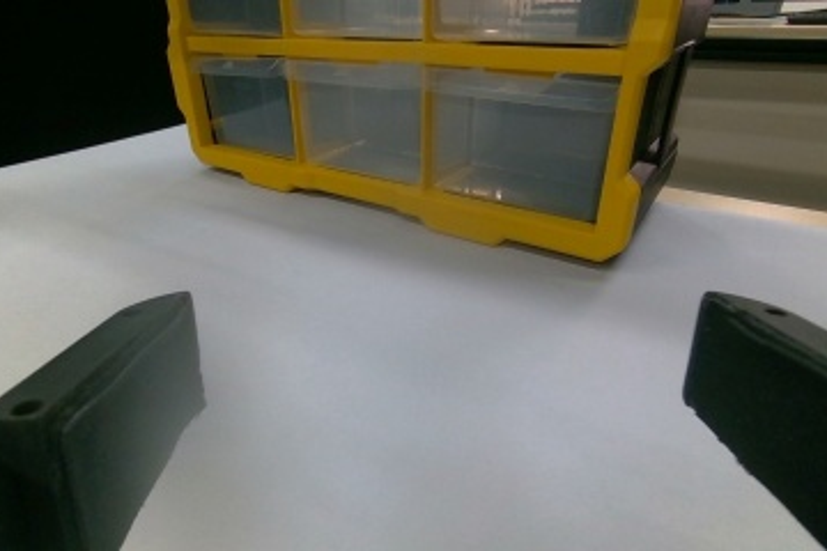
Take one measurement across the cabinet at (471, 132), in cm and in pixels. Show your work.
Physical span: about 40.0 cm
Endpoints: (189, 132), (674, 132)
Span in pixels = 674 - 189 = 485 px
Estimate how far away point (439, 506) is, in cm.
16.3
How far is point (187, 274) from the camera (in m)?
0.302
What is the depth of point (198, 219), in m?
0.373
